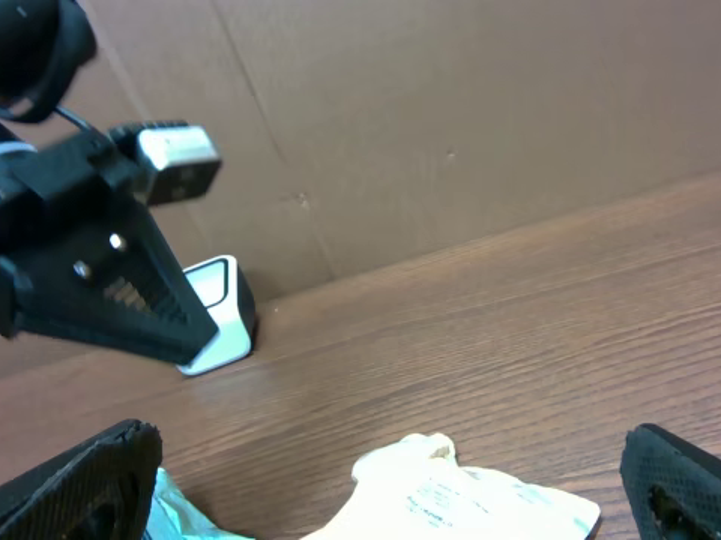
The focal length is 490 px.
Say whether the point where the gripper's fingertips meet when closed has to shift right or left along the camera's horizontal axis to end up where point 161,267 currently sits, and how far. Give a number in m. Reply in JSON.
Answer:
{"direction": "left", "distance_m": 0.101}

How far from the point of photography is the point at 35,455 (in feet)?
1.777

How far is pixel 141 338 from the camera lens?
0.742ft

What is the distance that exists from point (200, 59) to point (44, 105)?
346mm

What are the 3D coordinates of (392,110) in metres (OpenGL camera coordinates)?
(0.039, 0.186, -0.564)

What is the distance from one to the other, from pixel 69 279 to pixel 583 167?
54.0cm

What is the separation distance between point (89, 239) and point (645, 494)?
23.2cm

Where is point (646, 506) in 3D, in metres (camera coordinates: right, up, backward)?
(0.051, -0.042, -0.083)

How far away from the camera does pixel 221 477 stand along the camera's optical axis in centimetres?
39.5

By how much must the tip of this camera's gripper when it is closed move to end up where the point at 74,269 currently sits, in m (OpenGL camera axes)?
(-0.130, 0.035, -0.125)

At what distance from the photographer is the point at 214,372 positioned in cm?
55.9

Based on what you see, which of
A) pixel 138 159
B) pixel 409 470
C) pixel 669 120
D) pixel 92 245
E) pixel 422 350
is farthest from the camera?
pixel 669 120

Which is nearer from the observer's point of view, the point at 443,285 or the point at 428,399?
the point at 428,399

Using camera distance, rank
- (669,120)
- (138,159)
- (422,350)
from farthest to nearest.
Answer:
(669,120) > (422,350) > (138,159)

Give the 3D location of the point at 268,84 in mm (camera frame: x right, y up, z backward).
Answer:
(-105, 214, -569)

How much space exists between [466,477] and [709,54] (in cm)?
52.6

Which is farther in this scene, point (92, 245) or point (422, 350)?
point (422, 350)

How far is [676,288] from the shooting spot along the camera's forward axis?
388mm

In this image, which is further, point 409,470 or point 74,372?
point 74,372

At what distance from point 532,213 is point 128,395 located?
0.533 metres

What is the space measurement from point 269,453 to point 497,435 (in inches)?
7.29

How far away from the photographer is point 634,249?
464 millimetres

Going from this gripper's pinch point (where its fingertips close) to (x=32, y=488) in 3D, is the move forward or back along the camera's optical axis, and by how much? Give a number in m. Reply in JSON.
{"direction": "back", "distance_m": 0.026}

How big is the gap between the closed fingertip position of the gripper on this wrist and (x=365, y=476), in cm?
23.3

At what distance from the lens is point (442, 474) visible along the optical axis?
0.279m

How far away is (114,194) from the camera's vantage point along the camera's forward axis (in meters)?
0.230

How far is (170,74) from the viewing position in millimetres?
576
